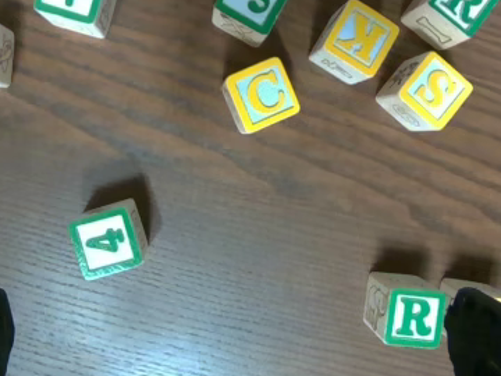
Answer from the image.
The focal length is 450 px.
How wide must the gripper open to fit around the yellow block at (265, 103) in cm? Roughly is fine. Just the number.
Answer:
3
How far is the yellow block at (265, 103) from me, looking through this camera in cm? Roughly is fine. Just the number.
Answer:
22
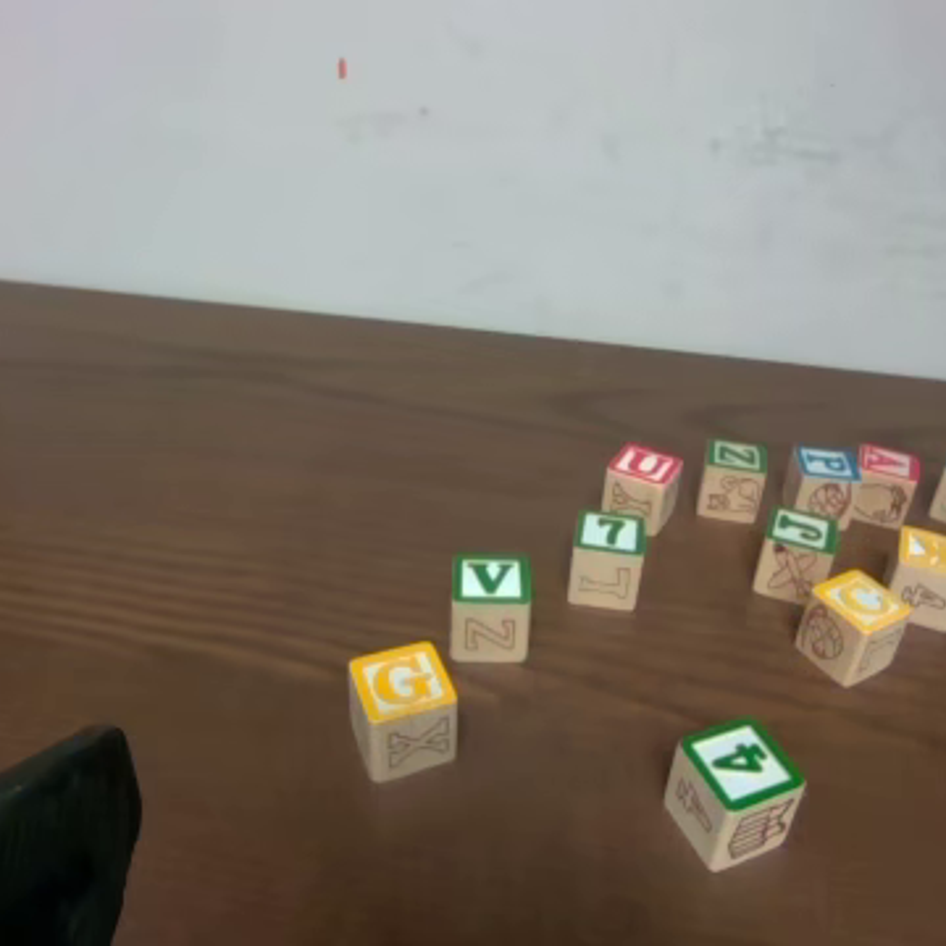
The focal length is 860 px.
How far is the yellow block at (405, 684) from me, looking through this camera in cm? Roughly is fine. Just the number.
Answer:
29
